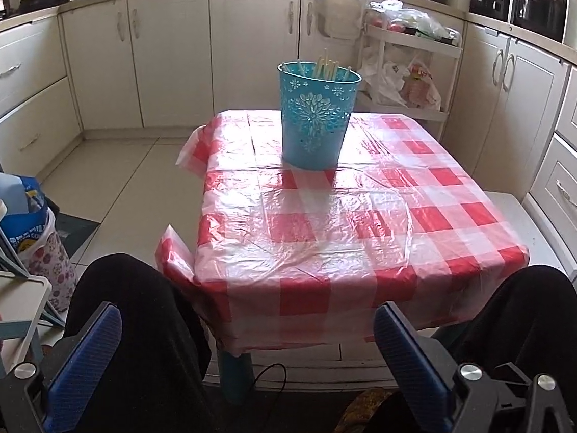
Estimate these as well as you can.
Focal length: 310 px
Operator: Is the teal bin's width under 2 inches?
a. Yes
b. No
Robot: b
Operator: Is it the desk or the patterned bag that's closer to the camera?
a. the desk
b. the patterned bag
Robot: a
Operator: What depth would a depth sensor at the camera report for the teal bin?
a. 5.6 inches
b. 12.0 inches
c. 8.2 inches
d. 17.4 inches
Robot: d
